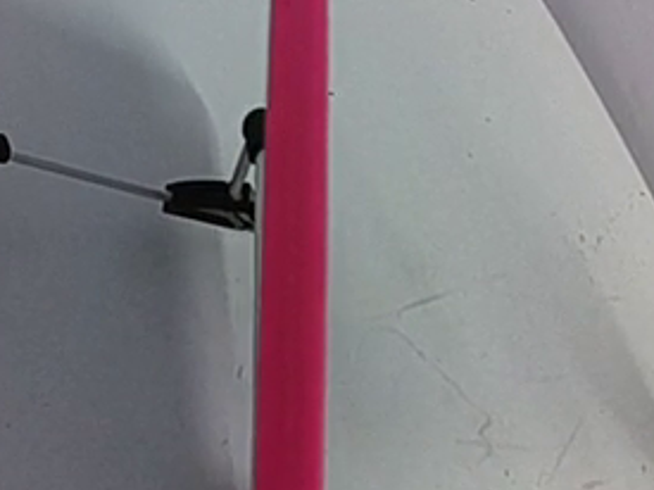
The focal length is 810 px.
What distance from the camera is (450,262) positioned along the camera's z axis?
19.31 inches

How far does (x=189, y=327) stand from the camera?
36.0 cm

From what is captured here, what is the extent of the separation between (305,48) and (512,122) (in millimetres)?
539

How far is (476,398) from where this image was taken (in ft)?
1.532

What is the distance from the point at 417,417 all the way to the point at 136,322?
0.169m

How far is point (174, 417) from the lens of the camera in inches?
13.38

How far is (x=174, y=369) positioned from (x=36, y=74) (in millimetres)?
148

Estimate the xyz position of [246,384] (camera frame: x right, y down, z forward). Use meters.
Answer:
(-0.037, 0.064, 0.369)

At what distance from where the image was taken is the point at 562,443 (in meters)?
0.508

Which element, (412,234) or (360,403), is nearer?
(360,403)

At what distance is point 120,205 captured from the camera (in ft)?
1.170

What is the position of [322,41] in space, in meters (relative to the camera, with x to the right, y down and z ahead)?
(0.000, -0.020, 0.077)

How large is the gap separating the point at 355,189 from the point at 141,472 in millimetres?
208

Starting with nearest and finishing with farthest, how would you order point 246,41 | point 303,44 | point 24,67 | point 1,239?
point 303,44 → point 1,239 → point 24,67 → point 246,41

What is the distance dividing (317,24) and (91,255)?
28.2 centimetres

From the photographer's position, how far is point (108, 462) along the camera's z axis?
313 millimetres

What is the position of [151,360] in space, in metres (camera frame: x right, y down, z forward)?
(-0.076, 0.050, 0.342)

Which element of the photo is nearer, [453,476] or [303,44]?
[303,44]

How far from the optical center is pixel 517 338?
0.510m

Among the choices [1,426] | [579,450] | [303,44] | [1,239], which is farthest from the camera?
[579,450]

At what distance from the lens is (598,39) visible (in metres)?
0.711

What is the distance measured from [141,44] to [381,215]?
0.167 metres

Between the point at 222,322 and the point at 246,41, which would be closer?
the point at 222,322
